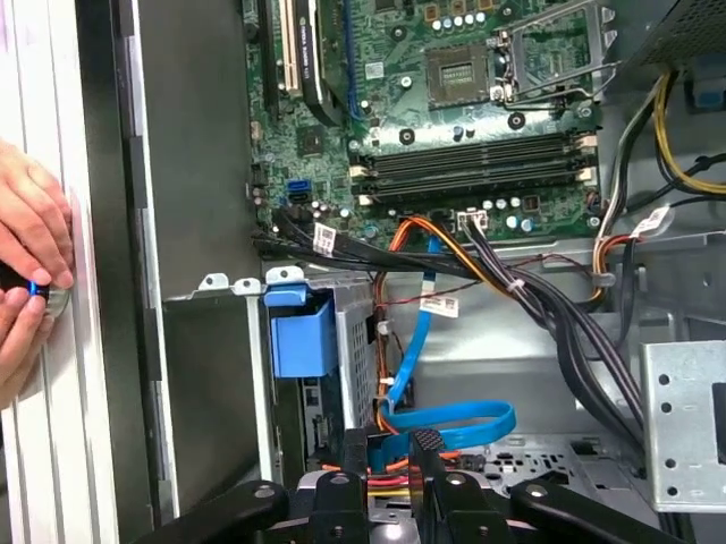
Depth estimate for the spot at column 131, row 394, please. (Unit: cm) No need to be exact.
The spot at column 131, row 394 sits about 19 centimeters away.

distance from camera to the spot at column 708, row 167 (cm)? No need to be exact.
Roughly 29 centimeters.

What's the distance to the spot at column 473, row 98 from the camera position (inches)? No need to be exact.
12 inches from the camera.

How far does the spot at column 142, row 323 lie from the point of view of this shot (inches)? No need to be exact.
I'd estimate 8 inches.

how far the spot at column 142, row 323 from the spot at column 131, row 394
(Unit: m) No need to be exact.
About 0.03 meters, straight-line.

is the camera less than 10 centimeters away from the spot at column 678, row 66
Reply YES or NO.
NO

